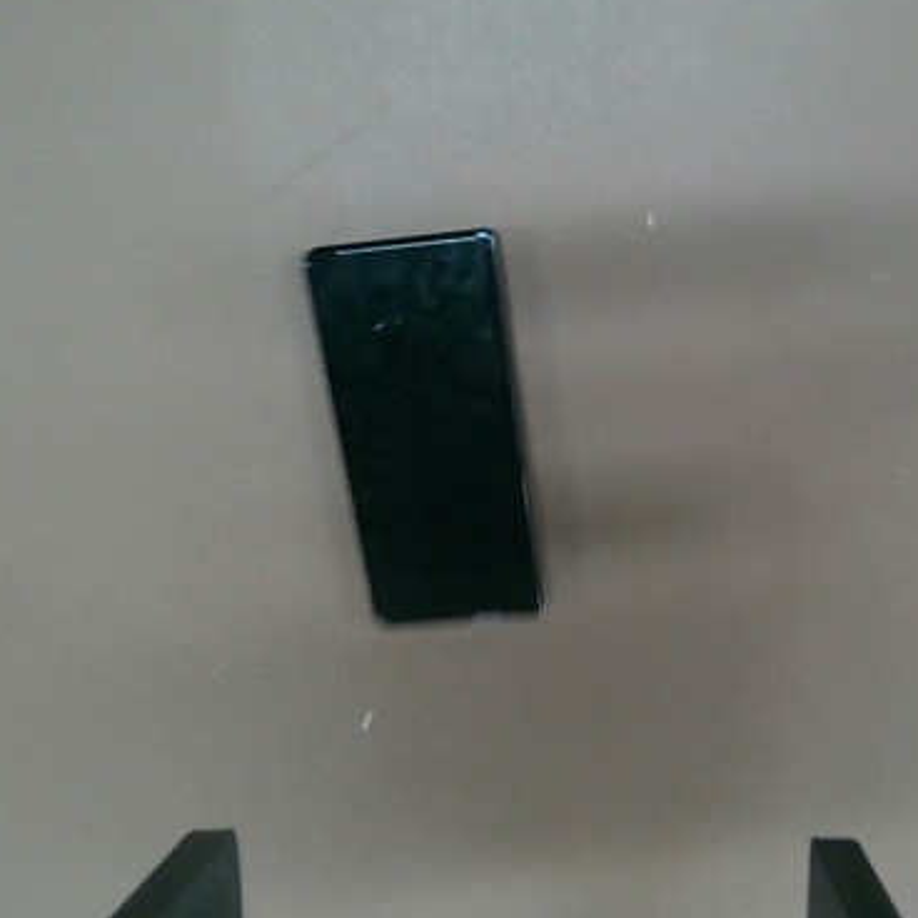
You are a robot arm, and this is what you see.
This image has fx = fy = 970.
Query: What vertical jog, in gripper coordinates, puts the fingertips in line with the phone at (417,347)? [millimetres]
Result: 96 up
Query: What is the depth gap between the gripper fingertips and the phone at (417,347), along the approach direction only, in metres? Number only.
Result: 0.216
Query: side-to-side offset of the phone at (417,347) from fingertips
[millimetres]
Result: 55 left
